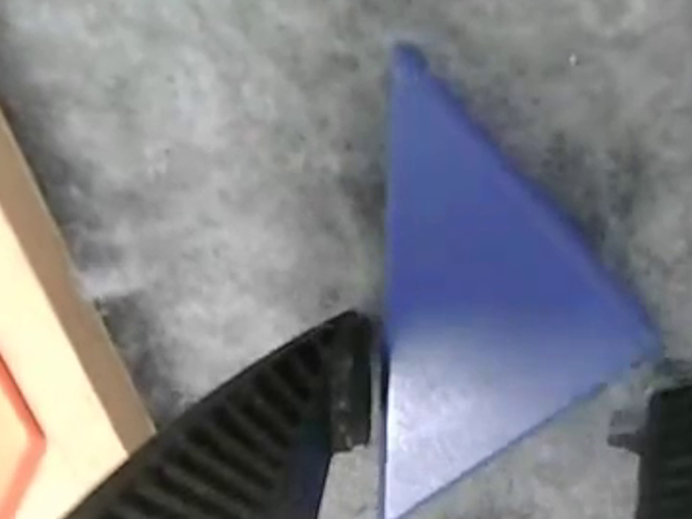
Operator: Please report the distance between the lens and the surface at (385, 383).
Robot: Estimated at 0.118 metres.
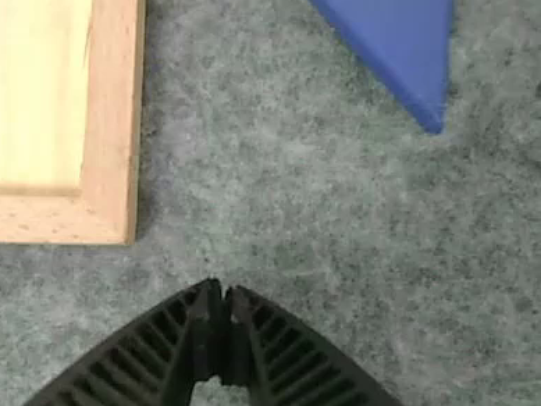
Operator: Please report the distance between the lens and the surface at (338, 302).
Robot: Estimated at 0.141 metres.
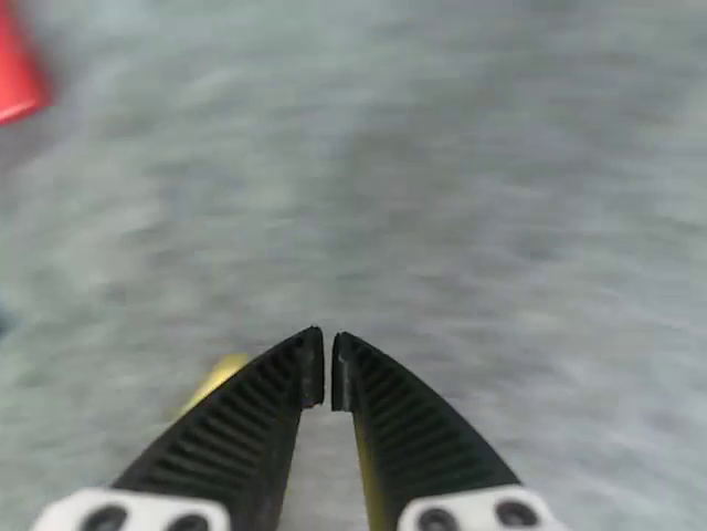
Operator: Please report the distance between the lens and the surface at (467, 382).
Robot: Estimated at 0.152 metres.
